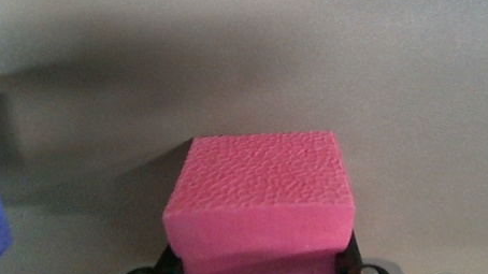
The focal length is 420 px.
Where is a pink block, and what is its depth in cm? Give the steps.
Position in the image: (259, 216)
Edges: (168, 235), (349, 235)
Size in pixels = 349 − 168 = 181 px
Real size ≈ 5.3 cm
Distance from the camera = focal length × real size ÷ size in pixels = 420 × 5.3 ÷ 181 = 12.3 cm
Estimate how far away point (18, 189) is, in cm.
18.6
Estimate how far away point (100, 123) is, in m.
0.179
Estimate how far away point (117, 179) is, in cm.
18.5
